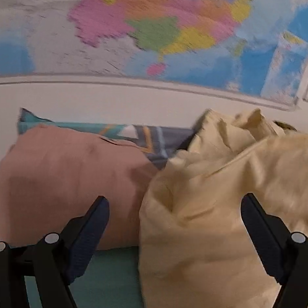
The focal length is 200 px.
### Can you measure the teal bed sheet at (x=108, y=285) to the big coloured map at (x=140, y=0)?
44.2 cm

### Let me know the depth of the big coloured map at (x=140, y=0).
28.4 cm

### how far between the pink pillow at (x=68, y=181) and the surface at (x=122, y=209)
9.3 cm

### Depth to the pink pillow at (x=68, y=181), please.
28.3 cm

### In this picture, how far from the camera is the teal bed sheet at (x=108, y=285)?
20.2 cm

